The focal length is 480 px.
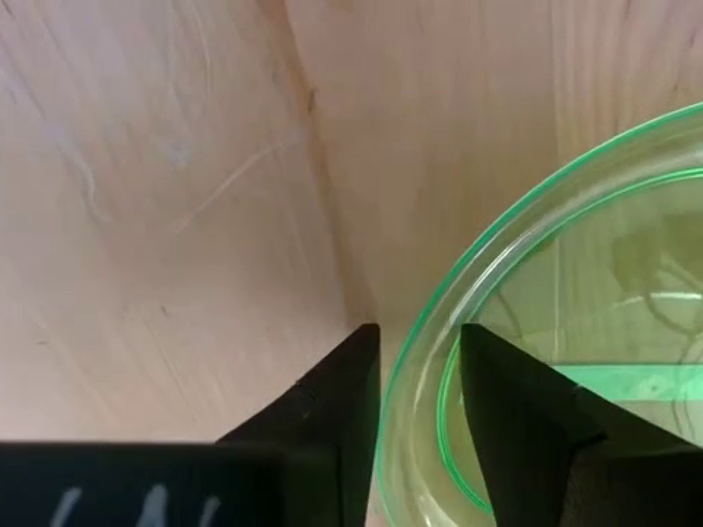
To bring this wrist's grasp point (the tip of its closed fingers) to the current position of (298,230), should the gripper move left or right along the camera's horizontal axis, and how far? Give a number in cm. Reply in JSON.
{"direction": "left", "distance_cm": 2.9}

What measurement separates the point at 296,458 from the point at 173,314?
7.5 cm

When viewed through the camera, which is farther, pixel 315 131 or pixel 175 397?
pixel 175 397

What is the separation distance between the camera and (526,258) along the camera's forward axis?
105 millimetres

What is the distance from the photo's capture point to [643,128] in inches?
3.76

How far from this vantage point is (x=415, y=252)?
0.339ft

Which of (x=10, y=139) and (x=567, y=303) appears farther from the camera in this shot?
(x=567, y=303)

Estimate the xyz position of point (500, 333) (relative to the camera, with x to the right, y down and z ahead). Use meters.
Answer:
(0.036, 0.017, 0.113)

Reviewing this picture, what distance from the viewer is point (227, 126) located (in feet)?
0.301

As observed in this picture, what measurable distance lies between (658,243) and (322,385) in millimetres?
86

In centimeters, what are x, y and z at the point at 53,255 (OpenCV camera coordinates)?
(-6.0, -0.2, 10.0)

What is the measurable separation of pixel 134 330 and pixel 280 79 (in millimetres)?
63

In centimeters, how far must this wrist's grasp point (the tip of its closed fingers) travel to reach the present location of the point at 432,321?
0.7

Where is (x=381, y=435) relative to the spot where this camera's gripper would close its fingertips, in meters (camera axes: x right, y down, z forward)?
(-0.009, 0.025, 0.016)

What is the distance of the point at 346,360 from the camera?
0.084 metres

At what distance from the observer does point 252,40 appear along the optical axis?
3.39 inches

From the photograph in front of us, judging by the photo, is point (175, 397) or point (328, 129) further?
point (175, 397)

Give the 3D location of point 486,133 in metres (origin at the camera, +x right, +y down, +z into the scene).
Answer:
(0.028, -0.026, 0.095)

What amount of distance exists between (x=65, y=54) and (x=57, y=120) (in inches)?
0.46

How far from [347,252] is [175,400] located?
56 millimetres

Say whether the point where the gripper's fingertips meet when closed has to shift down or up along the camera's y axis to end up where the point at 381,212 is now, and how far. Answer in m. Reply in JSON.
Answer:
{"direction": "up", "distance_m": 0.031}

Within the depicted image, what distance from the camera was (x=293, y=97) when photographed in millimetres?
90

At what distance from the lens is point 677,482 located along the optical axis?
0.126 ft

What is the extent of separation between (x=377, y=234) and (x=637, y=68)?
0.205ft

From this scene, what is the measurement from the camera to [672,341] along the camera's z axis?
0.388ft
